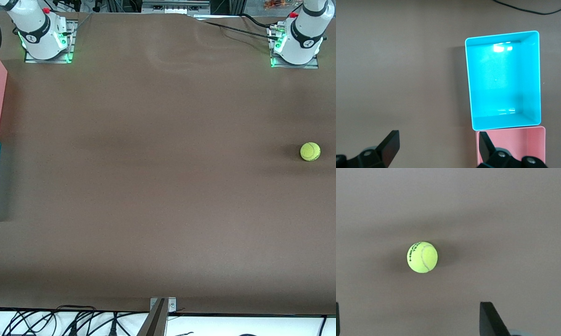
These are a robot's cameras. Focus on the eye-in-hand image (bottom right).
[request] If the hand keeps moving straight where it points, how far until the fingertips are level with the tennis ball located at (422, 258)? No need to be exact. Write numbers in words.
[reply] thirty-two centimetres
